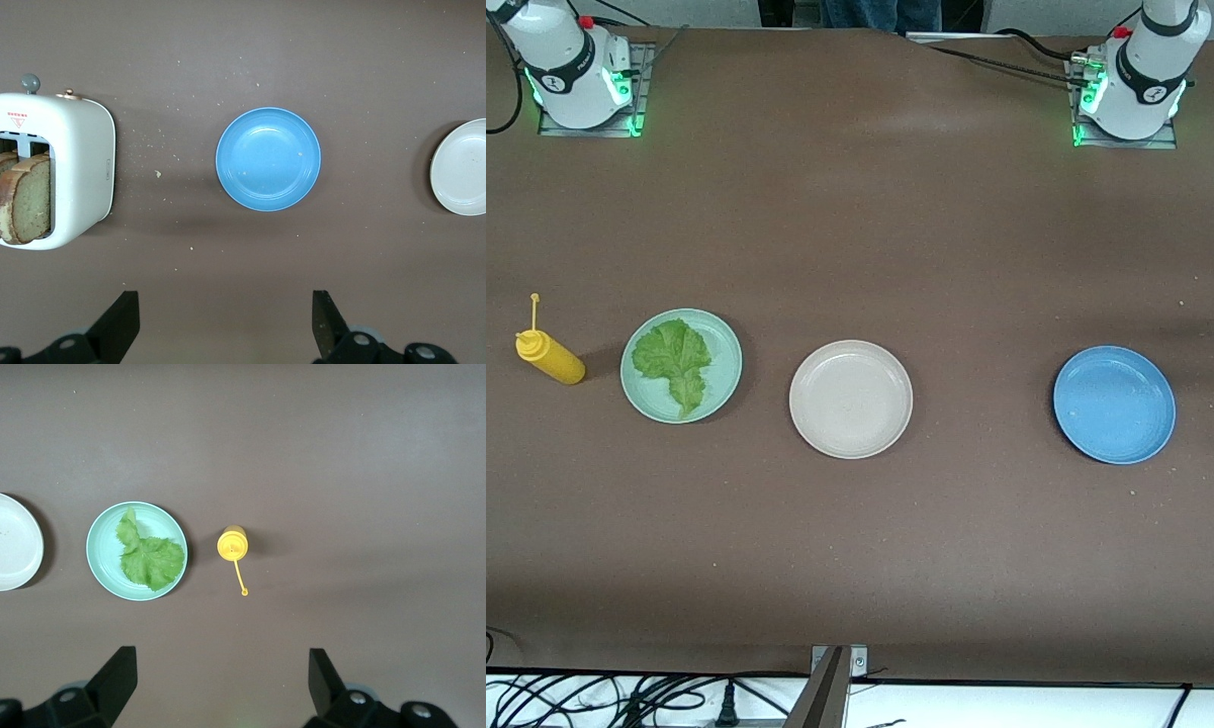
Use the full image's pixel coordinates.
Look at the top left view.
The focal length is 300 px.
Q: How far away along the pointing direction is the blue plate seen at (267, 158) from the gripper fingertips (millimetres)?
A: about 416 mm
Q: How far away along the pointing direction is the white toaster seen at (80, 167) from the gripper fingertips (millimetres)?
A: about 268 mm
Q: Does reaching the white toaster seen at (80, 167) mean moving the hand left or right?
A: left
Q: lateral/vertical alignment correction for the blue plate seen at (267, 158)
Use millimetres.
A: right by 52 mm / up by 77 mm
